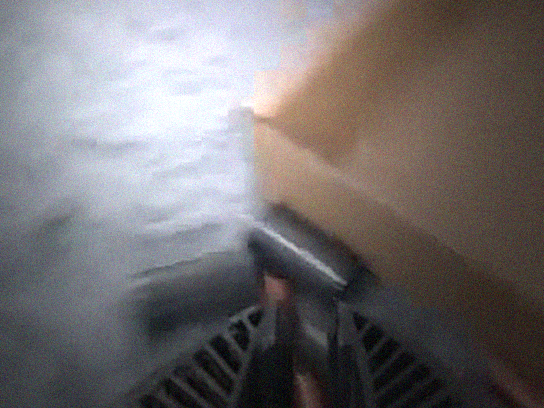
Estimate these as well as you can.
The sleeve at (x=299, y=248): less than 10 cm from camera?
no
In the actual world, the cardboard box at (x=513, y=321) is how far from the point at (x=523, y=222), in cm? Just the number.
6.3
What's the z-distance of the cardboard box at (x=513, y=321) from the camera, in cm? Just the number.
19.7
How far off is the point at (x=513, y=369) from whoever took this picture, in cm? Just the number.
21.0
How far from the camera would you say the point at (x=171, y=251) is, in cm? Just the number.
23.9
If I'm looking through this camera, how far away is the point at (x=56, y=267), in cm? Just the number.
23.7
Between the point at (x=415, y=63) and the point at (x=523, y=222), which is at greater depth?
point at (x=415, y=63)
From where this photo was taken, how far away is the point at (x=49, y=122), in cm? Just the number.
27.6
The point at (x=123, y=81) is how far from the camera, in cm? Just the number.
28.7
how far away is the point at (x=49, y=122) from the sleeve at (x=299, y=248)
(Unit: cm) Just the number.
10.9
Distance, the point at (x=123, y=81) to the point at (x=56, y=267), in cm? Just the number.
8.3
